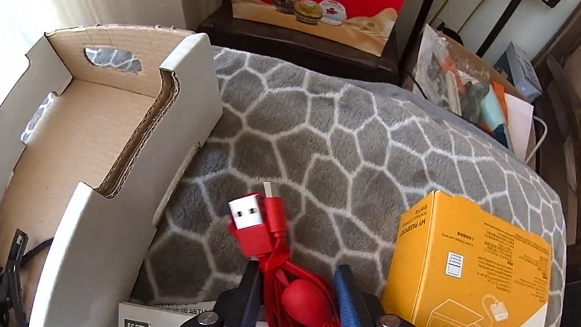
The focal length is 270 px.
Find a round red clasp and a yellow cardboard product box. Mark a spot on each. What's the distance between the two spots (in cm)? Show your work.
Round red clasp: at (301, 302), depth ≈ 9.9 cm
Yellow cardboard product box: at (473, 259), depth ≈ 9.7 cm
Offset in the image plane ≈ 7.8 cm
Depth offset = 9.9 - 9.7 = 0.2 cm
Distance = sqrt(offset in the image plane^2 + depth offset^2) = sqrt(7.8^2 + 0.2^2) = 7.8 cm
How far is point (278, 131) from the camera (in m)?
0.154
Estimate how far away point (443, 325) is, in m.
0.087
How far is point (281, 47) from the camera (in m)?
0.458
